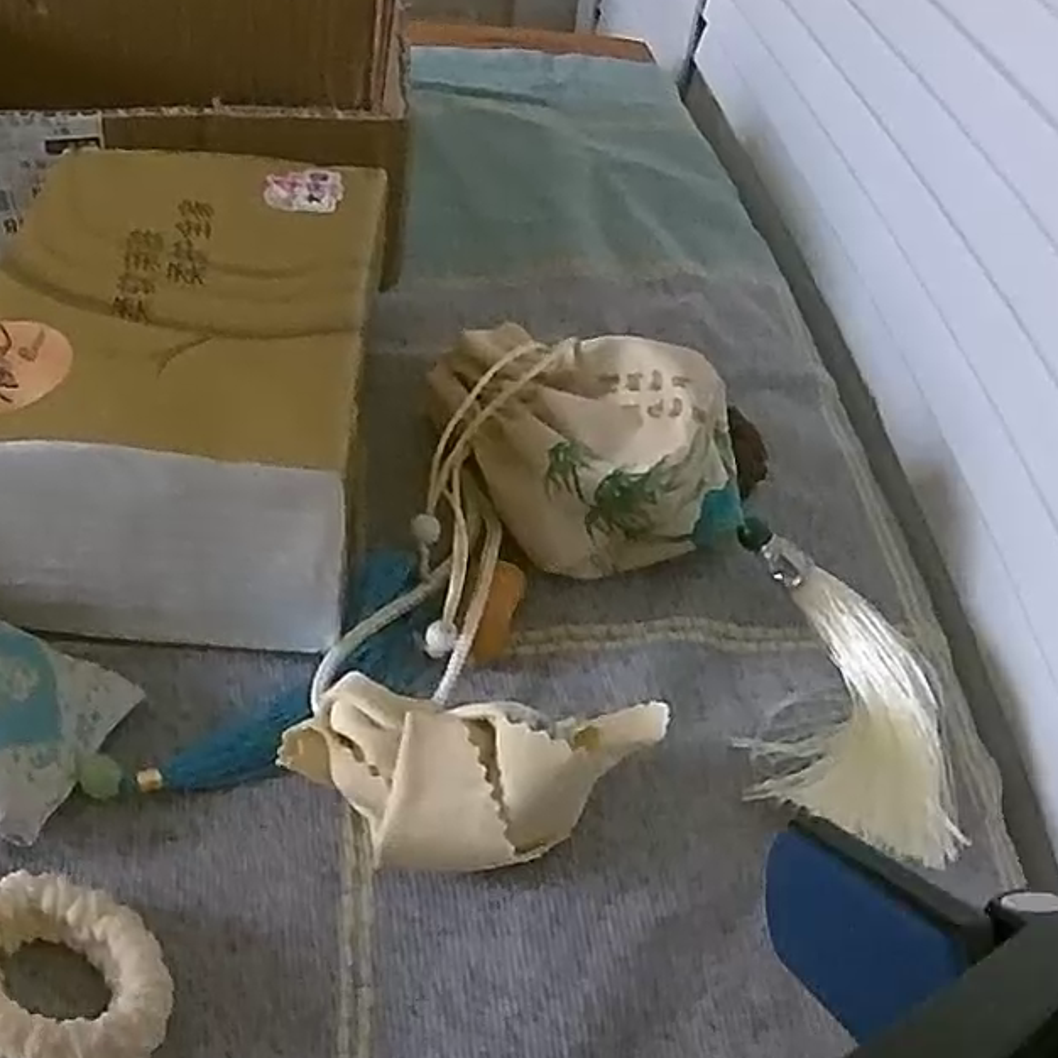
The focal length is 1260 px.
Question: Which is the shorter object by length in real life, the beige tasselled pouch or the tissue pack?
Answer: beige tasselled pouch

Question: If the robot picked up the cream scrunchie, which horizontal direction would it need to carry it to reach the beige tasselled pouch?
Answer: right

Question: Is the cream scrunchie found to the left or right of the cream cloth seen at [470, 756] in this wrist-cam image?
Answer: left

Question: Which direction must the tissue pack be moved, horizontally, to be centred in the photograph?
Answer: right

